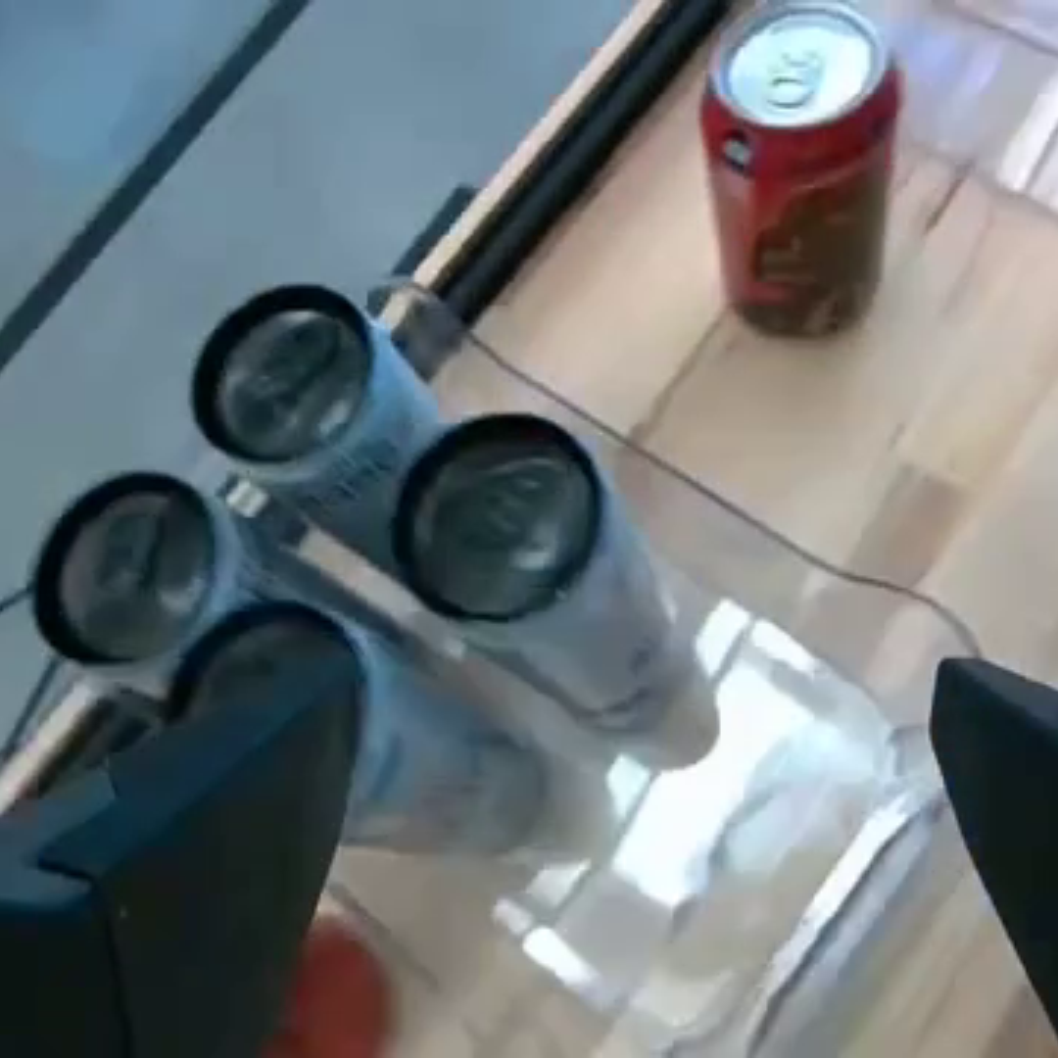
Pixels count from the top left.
Prompt: Suppose a robot must pull the red can at x=800, y=104, not push it, so it lines up with the image centre. Which side of the red can at x=800, y=104 should the gripper hold, left or right?
Response: left

Prompt: Going left to right through the image, is the red can at x=800, y=104 the first of the silver can at x=310, y=398 and the red can at x=800, y=104 you would count?
Response: no

